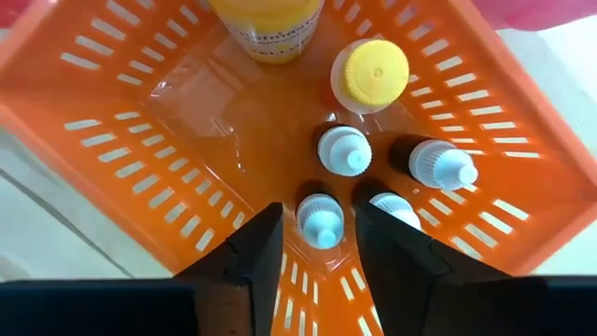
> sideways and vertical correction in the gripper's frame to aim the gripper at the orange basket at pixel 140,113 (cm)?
left: 7.8 / up: 3.2
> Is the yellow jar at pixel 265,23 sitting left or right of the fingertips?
left
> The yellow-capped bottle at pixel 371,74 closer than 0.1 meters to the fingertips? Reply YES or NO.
YES
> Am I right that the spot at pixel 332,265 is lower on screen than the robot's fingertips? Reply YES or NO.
YES
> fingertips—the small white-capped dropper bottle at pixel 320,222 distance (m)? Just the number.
0.006
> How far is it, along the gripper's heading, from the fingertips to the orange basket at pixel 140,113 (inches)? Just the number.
1.3
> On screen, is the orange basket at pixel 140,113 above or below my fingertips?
above
